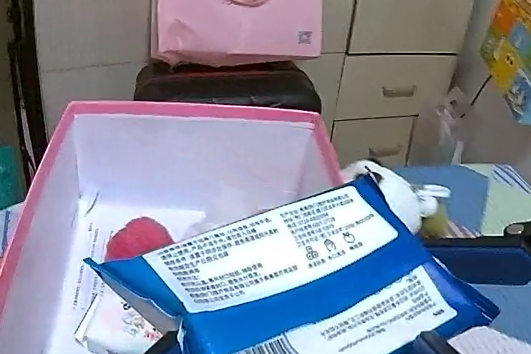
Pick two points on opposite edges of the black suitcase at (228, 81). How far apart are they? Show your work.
Actual span ≈ 34.2 cm
Endpoints: (137, 75), (314, 88)
Span in pixels = √((314 - 137)² + (88 - 75)²) = 177 px
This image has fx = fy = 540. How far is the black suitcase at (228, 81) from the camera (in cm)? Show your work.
Depth = focal length · actual span / span in pixels = 540 · 34.2 / 177 = 104.3 cm
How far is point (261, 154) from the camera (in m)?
0.431
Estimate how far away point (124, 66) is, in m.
1.023
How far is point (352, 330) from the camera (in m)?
0.158
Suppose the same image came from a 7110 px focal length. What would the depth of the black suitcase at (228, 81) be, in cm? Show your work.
Depth = focal length · actual span / span in pixels = 7110 · 34.2 / 177 = 1373.8 cm
